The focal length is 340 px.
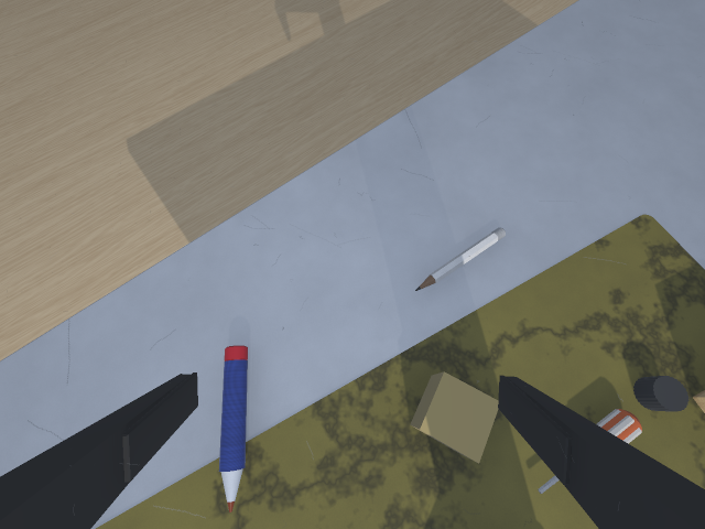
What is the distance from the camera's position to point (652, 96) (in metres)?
0.352

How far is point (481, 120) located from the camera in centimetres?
34.1

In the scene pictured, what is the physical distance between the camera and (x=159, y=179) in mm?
1169

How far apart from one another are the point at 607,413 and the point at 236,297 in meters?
0.287

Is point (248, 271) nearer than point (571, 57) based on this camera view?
Yes

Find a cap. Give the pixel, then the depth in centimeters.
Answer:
[661,393], 23.1 centimeters

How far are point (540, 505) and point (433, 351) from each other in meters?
0.115

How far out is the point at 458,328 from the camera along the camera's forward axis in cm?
26.4

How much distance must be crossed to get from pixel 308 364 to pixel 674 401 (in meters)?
0.250

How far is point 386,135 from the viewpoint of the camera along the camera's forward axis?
335 mm

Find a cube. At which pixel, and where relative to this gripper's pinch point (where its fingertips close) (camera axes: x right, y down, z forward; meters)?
(456, 414), offset (0.065, 0.045, 0.082)

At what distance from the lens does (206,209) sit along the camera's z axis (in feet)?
3.689

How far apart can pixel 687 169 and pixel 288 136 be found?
3.706ft

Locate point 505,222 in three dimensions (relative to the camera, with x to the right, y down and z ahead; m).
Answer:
(0.134, -0.037, 0.299)

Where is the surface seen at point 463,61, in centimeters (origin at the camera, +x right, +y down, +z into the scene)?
(44.4, -81.4, 137.1)

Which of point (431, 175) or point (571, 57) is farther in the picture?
point (571, 57)

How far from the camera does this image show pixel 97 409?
24.5cm

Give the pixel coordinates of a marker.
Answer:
[234,420]

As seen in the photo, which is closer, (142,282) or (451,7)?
(142,282)

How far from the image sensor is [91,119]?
1.264m

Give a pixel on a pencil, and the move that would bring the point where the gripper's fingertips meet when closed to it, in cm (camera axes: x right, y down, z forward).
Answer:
(463, 258), offset (9.1, -5.1, 15.2)
